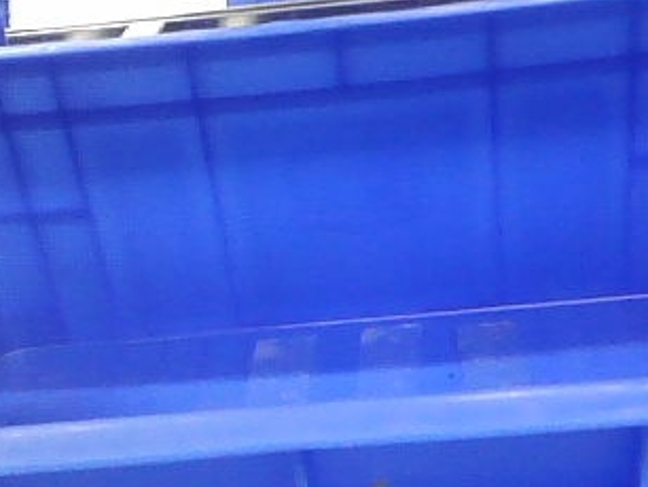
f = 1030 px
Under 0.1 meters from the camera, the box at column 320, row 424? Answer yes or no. No.
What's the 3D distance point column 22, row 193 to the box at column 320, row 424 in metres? 0.353 meters.
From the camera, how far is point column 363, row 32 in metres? 0.470 meters.
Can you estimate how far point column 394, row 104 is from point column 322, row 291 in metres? 0.104 meters.
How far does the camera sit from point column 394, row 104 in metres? 0.483 meters.
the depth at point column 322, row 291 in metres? 0.526 meters.
